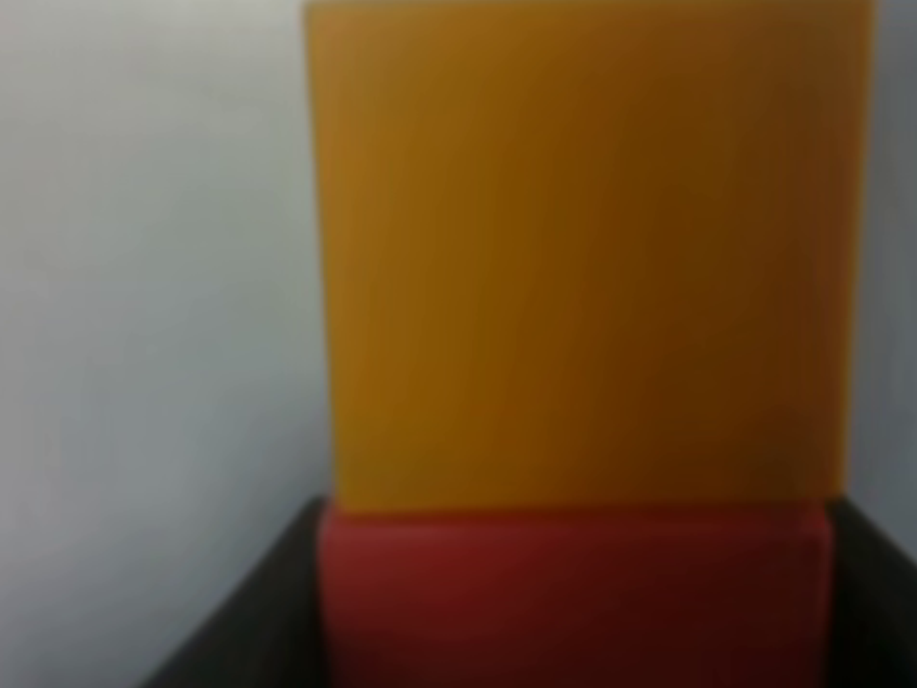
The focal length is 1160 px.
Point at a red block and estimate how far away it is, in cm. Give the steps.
Pixel: (607, 611)
Edges: (324, 609), (827, 609)
Size in pixels = 827 - 324 = 503 px
Physical size ~ 4.3 cm
Distance = focal length * physical size / size in pixels = 1160 * 4.3 / 503 = 9.9 cm
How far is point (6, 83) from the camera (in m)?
0.12
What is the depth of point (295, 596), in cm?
9.9
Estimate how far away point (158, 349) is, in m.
0.13
